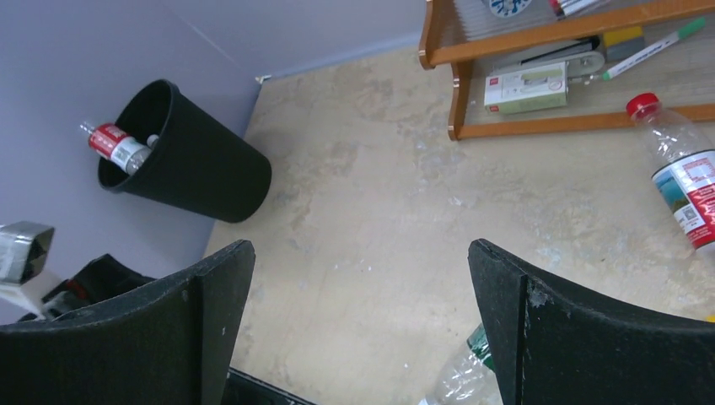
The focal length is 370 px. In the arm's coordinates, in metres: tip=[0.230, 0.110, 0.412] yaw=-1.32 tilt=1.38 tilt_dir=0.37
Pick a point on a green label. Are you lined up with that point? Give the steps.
Green label: at (477, 343)
Going straight down, the gripper lands at: (537, 336)
Error right in the image: about -0.057 m
Error up in the image: about -0.009 m
Image right, in the arm's axes = (cos(yaw), sin(yaw)) = (cos(-1.32), sin(-1.32)) = (0.248, -0.969)
Image up, in the arm's axes = (-sin(yaw), cos(yaw)) = (0.969, 0.248)
Move = error right * image right + error up * image up = -0.057 * (0.248, -0.969) + (-0.009) * (0.969, 0.248) = (-0.023, 0.053) m
New position = tip + move = (0.230, 0.110) + (-0.023, 0.053) = (0.207, 0.163) m
Length of the move = sqrt((-0.023)^2 + 0.053^2) = 0.058 m
Lined up (within 0.02 m)? 0.058 >= 0.02, so no
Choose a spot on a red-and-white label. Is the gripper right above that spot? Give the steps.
Red-and-white label: at (684, 180)
Going straight down, the gripper lands at: (537, 336)
Error right in the image: about 0.185 m
Error up in the image: about 0.137 m
Image right, in the arm's axes = (cos(yaw), sin(yaw)) = (cos(-1.32), sin(-1.32)) = (0.248, -0.969)
Image up, in the arm's axes = (-sin(yaw), cos(yaw)) = (0.969, 0.248)
Move = error right * image right + error up * image up = 0.185 * (0.248, -0.969) + 0.137 * (0.969, 0.248) = (0.179, -0.145) m
New position = tip + move = (0.230, 0.110) + (0.179, -0.145) = (0.409, -0.035) m
Length of the move = sqrt(0.179^2 + (-0.145)^2) = 0.230 m
Lined up (within 0.02 m)? 0.230 >= 0.02, so no
